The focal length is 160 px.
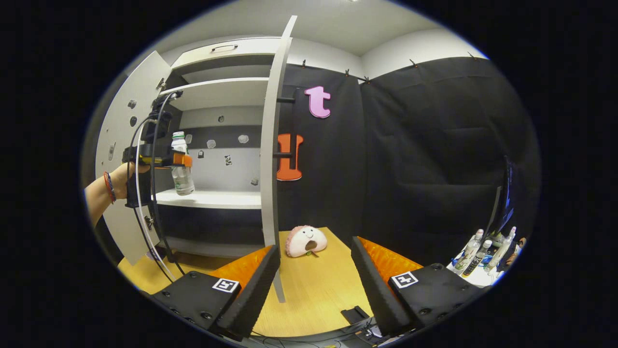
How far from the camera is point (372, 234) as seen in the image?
104.8 centimetres

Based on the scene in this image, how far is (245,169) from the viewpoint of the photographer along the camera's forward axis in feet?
2.262

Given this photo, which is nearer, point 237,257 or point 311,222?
point 237,257

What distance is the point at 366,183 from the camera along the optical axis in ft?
3.615

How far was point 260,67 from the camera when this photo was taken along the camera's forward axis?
52.3 centimetres

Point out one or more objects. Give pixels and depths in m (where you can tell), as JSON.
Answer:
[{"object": "bottle", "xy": [182, 179], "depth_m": 0.338}, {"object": "wooden table", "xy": [313, 299]}, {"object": "pink plush toy", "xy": [305, 240], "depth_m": 0.671}]

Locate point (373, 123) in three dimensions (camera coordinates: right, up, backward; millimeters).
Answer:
(488, 469, -1025)

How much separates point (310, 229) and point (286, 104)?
2.826ft

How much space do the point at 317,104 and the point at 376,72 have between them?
0.814 metres

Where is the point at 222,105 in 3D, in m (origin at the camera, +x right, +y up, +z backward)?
(-0.440, 0.416, -0.612)

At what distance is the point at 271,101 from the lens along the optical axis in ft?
0.584

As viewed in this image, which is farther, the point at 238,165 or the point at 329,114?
the point at 329,114

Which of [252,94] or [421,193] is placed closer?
[252,94]

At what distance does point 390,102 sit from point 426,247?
1.162 meters

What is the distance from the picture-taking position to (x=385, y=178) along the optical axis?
980mm

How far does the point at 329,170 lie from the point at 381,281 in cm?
95.3

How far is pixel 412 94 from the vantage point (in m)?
0.712

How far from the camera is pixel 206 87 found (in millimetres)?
391
